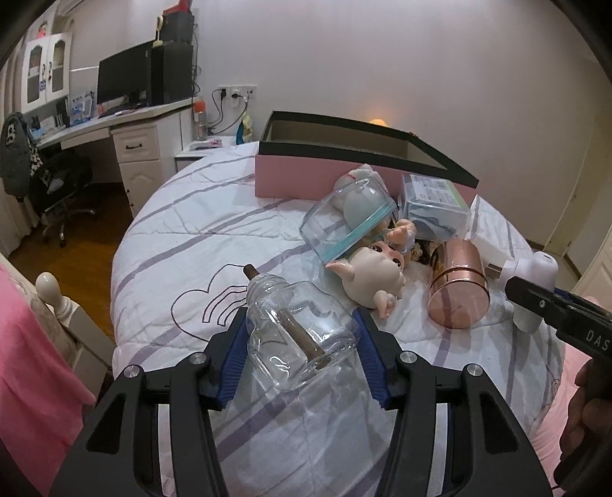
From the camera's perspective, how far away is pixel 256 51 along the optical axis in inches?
39.91

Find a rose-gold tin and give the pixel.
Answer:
(457,285)

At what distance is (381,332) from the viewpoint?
92mm

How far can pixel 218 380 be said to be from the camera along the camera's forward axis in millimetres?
68

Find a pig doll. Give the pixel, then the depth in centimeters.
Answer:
(377,270), 13.0 centimeters

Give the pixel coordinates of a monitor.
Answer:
(122,77)

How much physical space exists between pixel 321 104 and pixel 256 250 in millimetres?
1412

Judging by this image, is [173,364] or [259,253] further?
[259,253]

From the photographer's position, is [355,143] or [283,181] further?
[355,143]

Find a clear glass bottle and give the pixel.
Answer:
[298, 337]

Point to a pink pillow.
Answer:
(31, 363)

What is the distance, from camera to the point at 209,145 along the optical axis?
1.153m

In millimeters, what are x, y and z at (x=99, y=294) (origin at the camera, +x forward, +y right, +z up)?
(856, -1019, -221)

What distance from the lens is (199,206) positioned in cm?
21.0

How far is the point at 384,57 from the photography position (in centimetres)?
99.9

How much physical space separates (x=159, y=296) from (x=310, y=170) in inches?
6.96

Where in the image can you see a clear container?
(348, 220)

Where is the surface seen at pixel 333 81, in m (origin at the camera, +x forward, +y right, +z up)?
(1.142, 0.202, 1.022)

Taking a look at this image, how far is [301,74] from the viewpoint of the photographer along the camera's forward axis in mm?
1121

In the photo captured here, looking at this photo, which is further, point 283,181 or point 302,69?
point 302,69

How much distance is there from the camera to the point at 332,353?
98 millimetres

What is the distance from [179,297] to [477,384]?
0.513 ft

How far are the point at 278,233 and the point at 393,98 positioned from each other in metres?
1.496
